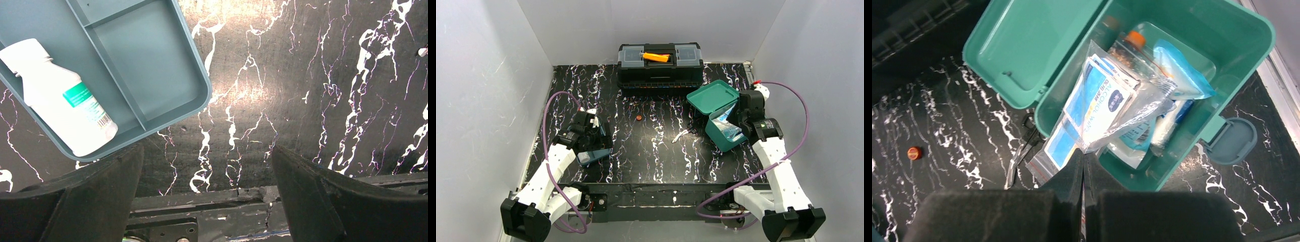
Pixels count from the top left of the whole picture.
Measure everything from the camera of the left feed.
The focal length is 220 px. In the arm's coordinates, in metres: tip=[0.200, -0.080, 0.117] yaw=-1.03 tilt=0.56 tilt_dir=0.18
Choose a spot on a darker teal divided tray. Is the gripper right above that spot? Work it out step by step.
Darker teal divided tray: at (136, 65)
Where the gripper would land: (191, 115)
Offset right in the picture ~ -0.050 m
Offset up in the picture ~ 0.046 m
Picture right, in the arm's axes = (cos(yaw), sin(yaw)) = (cos(-1.03), sin(-1.03)) = (0.515, -0.857)
Picture up, in the arm's axes = (-sin(yaw), cos(yaw)) = (0.857, 0.515)
Move = offset right * picture right + offset up * picture up = -0.050 * (0.515, -0.857) + 0.046 * (0.857, 0.515) = (0.014, 0.067) m
Target = tip + move = (0.200, -0.080) + (0.014, 0.067) = (0.214, -0.013) m
Length of the move = sqrt(0.014**2 + 0.067**2) = 0.068 m
Lined up (within 0.02 m)? 0.068 >= 0.02, so no
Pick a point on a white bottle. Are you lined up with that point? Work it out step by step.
White bottle: at (63, 98)
Where the gripper would land: (191, 115)
Offset right in the picture ~ -0.106 m
Offset up in the picture ~ 0.026 m
Picture right, in the arm's axes = (cos(yaw), sin(yaw)) = (cos(-1.03), sin(-1.03)) = (0.515, -0.857)
Picture up, in the arm's axes = (-sin(yaw), cos(yaw)) = (0.857, 0.515)
Move = offset right * picture right + offset up * picture up = -0.106 * (0.515, -0.857) + 0.026 * (0.857, 0.515) = (-0.032, 0.104) m
Target = tip + move = (0.200, -0.080) + (-0.032, 0.104) = (0.168, 0.024) m
Length of the move = sqrt((-0.032)**2 + 0.104**2) = 0.109 m
Lined up (within 0.02 m)? 0.109 >= 0.02, so no
